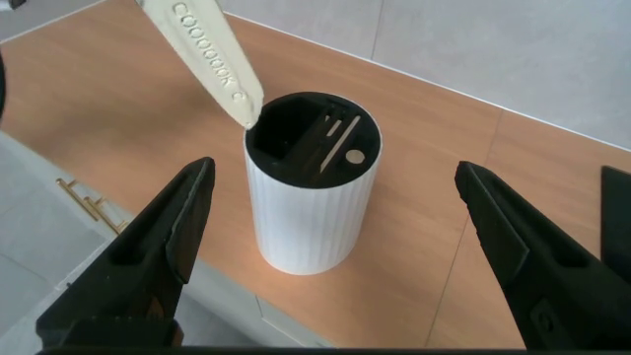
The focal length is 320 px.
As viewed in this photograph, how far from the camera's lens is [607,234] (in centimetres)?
52.1

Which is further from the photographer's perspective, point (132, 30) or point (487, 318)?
point (132, 30)

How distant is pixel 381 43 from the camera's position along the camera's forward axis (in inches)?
28.86

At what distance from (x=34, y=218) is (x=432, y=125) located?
1.159 m

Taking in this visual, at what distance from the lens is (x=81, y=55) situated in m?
0.843

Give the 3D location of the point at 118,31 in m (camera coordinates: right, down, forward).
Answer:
(-0.554, -0.422, 0.915)

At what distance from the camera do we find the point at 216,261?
47.2 cm

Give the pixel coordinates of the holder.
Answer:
(311, 227)

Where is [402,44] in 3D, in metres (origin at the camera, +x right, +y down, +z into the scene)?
(0.197, -0.294, 0.706)

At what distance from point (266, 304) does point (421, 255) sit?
238 mm

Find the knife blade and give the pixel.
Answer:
[202, 54]

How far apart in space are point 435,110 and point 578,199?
30.4 centimetres

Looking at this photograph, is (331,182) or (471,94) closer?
(331,182)

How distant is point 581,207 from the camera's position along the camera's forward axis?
561 millimetres

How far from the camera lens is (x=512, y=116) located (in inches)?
26.66

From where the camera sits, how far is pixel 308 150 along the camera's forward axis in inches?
13.88

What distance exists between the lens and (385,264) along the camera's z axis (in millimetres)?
476

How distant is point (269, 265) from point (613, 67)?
65.7cm

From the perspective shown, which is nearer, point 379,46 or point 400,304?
point 400,304
